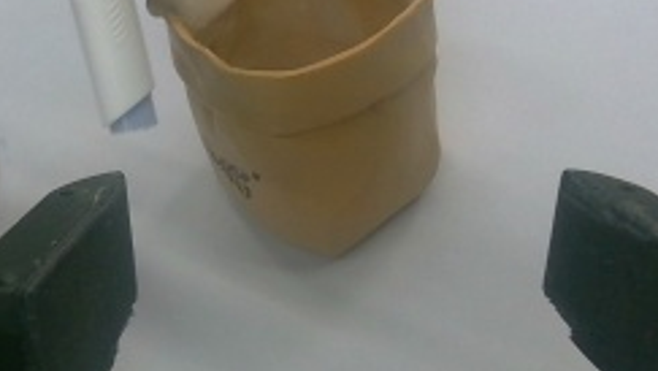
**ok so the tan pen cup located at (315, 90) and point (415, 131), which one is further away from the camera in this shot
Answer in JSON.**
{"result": "point (415, 131)"}

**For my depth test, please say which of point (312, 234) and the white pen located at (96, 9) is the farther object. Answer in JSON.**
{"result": "point (312, 234)"}

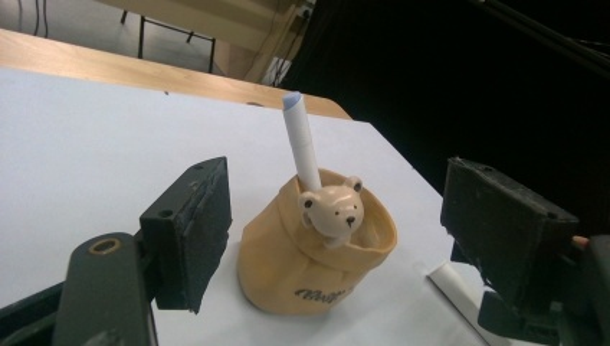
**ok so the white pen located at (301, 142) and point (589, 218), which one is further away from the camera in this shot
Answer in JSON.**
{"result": "point (589, 218)"}

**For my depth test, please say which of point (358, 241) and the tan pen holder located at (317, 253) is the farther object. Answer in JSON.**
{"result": "point (358, 241)"}

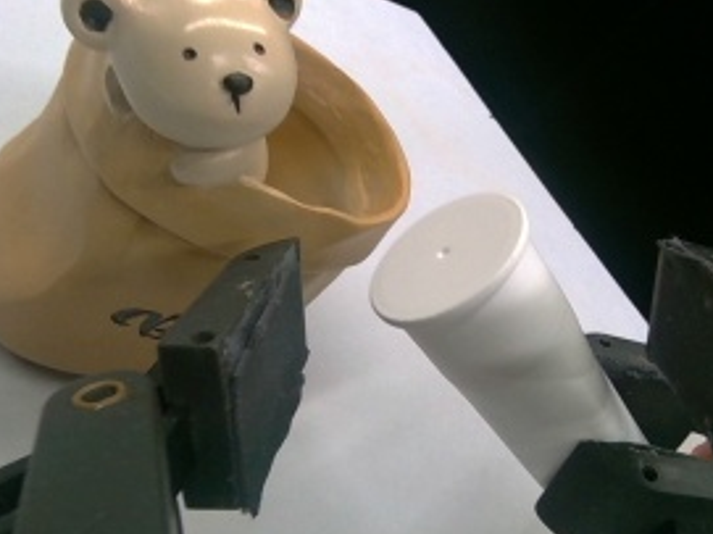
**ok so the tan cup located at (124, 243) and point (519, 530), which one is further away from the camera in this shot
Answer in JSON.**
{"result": "point (519, 530)"}

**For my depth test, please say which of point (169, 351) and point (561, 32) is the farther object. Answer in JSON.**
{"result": "point (561, 32)"}

